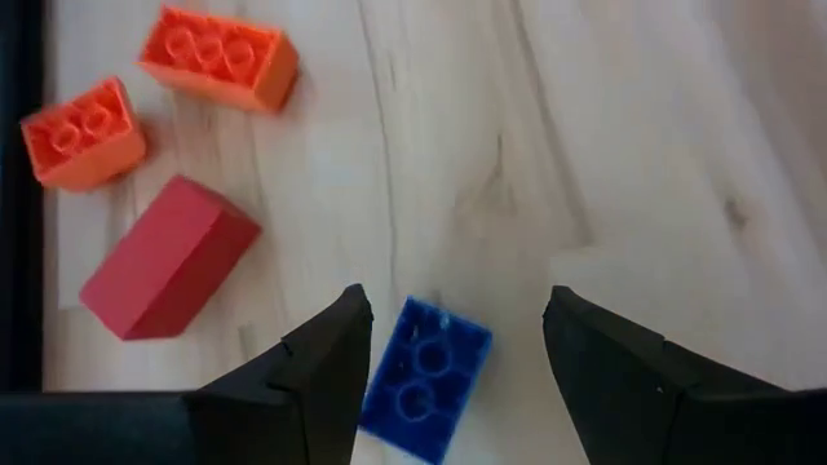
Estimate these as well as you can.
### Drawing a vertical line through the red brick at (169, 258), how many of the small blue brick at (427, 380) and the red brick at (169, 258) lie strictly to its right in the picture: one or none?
One

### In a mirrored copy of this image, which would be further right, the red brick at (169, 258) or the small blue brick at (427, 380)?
The red brick

